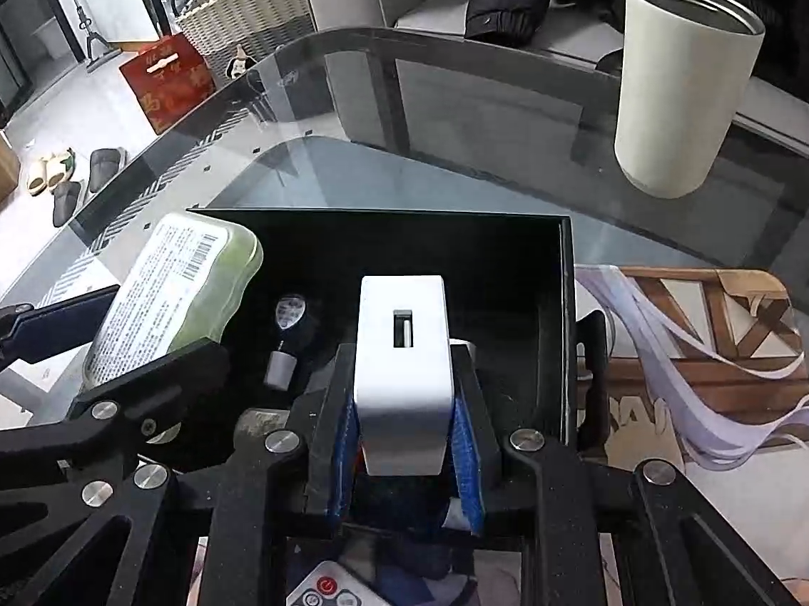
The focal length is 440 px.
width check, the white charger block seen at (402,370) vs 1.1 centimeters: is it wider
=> yes
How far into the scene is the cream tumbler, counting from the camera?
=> 16.1 centimeters
